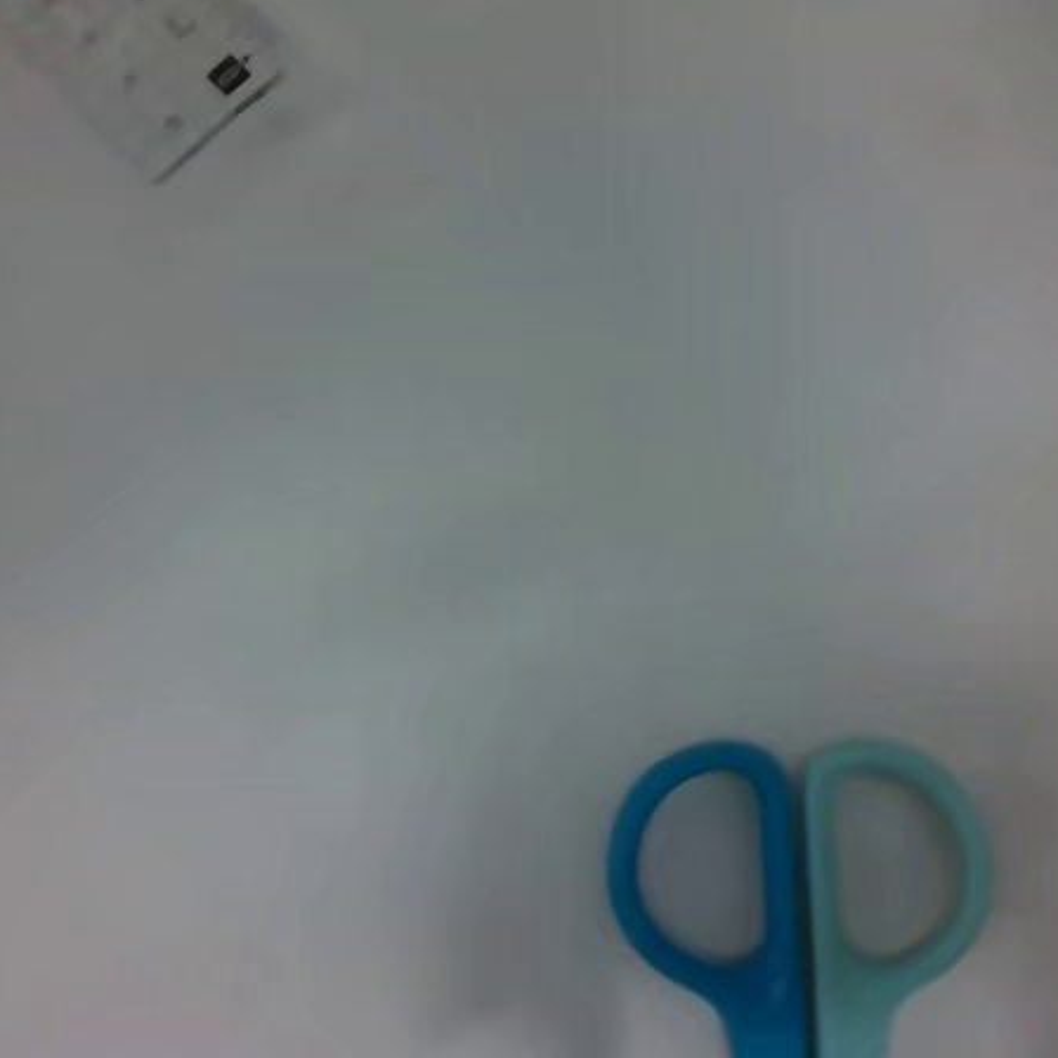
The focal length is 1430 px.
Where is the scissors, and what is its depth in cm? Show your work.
Position in the image: (808, 974)
Edge pixels: (610, 899), (990, 899)
Apparent size = 990 − 610 = 380 px
Actual size ≈ 5.2 cm
Depth = focal length × actual size ÷ apparent size = 1430 × 5.2 ÷ 380 = 19.6 cm
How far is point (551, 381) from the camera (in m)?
0.22
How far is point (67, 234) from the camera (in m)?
0.22
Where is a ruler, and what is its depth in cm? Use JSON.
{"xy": [114, 8], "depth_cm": 21.9}
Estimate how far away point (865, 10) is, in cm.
22.5
